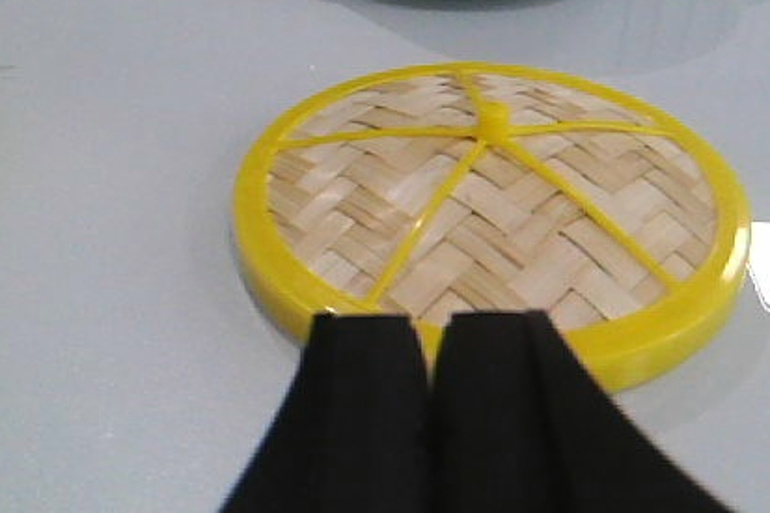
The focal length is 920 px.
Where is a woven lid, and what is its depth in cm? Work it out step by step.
Location: (429, 193)
Opposite edges: (242, 173), (744, 258)
Span in the image = sqrt((744 - 242)^2 + (258 - 173)^2) = 509 px
True span: about 20.9 cm
Distance = focal length * true span / span in the image = 920 * 20.9 / 509 = 37.8 cm
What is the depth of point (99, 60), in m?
0.527
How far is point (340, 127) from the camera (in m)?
0.418
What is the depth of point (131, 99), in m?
0.490
